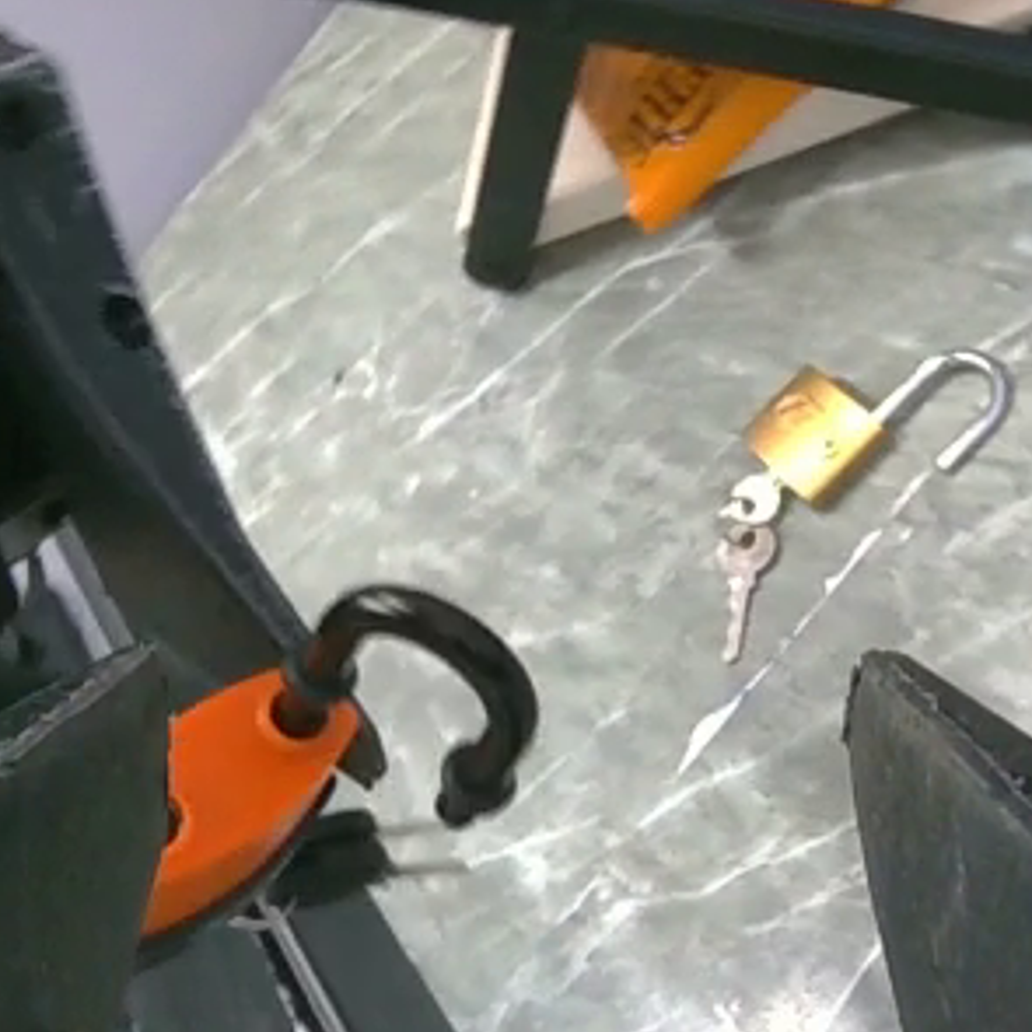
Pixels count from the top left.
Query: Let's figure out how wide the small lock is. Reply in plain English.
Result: Close to 3.3 centimetres.
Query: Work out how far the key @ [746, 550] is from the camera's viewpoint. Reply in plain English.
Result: Its depth is about 41.3 centimetres.
